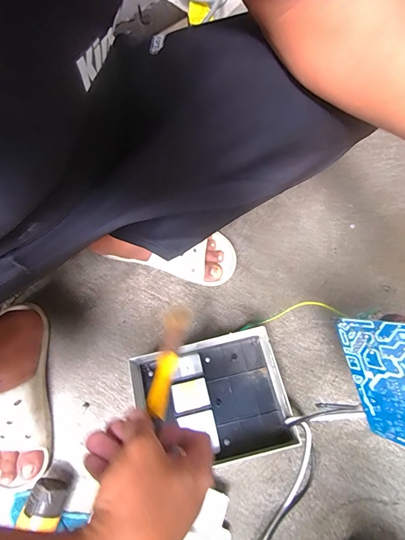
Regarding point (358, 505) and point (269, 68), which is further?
point (358, 505)

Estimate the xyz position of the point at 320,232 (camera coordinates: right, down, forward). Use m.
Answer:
(0.223, -0.070, 0.624)

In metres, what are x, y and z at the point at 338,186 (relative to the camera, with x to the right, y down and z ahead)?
(0.271, -0.167, 0.661)

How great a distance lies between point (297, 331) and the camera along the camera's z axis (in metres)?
0.553

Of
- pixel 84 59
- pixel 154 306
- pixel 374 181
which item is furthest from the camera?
pixel 374 181

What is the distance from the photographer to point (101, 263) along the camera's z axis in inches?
24.68

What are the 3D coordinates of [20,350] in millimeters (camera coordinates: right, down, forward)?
(-270, 119, 491)

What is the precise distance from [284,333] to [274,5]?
1.433 ft

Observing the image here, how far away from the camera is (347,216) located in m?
0.632

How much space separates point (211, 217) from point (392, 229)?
1.164ft

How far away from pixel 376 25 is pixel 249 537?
58.6 centimetres

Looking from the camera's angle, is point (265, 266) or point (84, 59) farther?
point (265, 266)

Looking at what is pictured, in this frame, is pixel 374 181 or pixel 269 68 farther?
pixel 374 181

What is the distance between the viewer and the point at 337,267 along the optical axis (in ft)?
1.945

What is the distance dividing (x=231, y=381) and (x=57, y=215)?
0.348 metres

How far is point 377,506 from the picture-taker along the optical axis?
459 millimetres

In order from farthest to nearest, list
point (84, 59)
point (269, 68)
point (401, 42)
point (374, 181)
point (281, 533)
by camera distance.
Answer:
1. point (374, 181)
2. point (281, 533)
3. point (269, 68)
4. point (401, 42)
5. point (84, 59)

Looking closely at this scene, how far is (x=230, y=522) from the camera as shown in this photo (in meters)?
0.455

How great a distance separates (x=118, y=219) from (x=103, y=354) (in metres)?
0.305

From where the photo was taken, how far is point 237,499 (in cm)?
46.6

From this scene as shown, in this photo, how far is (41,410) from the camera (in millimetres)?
501

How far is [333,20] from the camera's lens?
0.825 ft

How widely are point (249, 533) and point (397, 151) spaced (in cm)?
73.7
